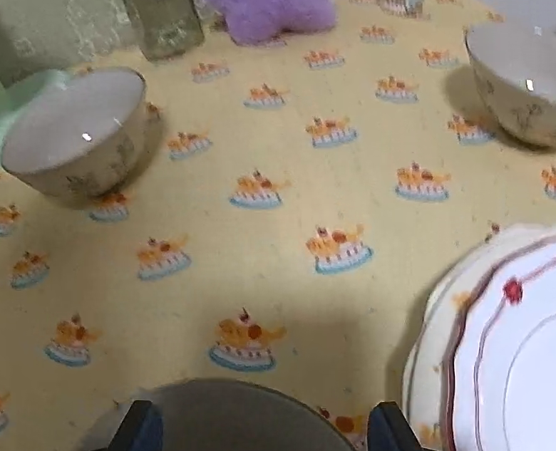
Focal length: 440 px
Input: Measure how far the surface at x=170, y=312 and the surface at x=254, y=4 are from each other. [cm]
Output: 33.9 centimetres
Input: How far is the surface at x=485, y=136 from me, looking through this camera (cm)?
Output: 32.4 centimetres
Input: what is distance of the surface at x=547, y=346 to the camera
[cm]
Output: 18.2 centimetres
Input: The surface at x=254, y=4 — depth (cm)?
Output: 42.8 centimetres
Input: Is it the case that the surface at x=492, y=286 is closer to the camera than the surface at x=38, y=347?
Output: Yes
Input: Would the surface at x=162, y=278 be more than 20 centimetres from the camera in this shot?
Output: Yes
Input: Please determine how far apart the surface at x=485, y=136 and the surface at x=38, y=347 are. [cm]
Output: 36.9 centimetres
